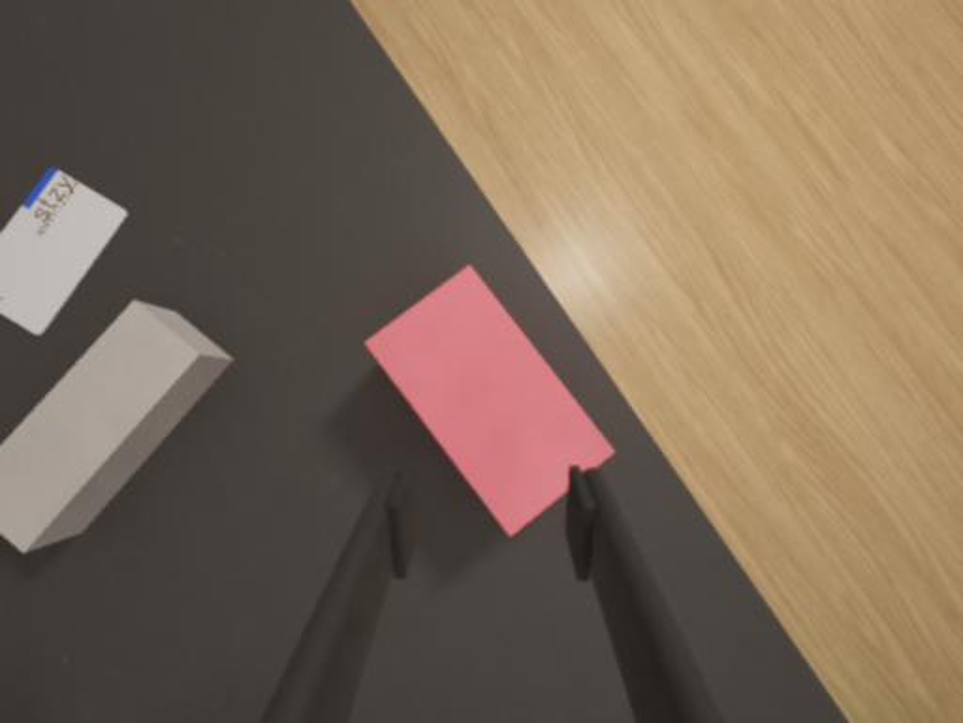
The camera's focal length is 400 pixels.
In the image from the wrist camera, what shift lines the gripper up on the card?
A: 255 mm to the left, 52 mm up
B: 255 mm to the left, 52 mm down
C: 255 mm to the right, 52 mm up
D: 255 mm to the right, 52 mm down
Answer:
A
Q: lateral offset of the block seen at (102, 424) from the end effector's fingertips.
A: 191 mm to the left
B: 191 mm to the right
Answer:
A
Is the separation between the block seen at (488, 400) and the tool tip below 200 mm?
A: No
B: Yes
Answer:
B
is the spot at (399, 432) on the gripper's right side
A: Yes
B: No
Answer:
B
